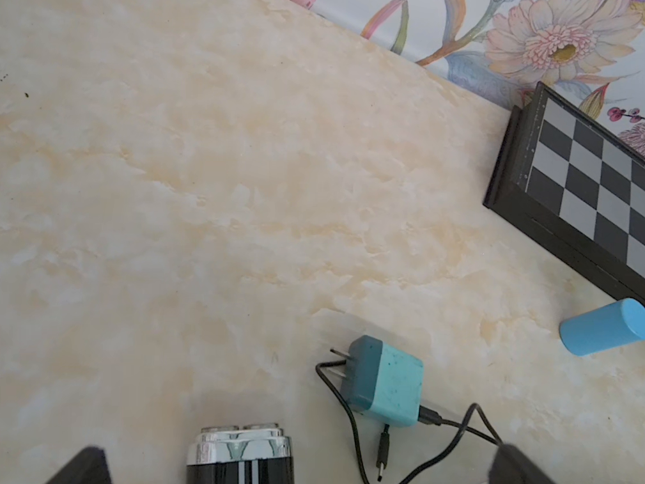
### Starting at the black shaver and applying the offset to the teal charger twice, on which side of the teal charger do you land, right or left?
right

### If a scanner read this picture from top to bottom, which of the black shaver or the teal charger would get scanned last?
the black shaver

### If the wrist camera were aimed at the teal charger, which way should it pan to aim at the black shaver, left or right?
left

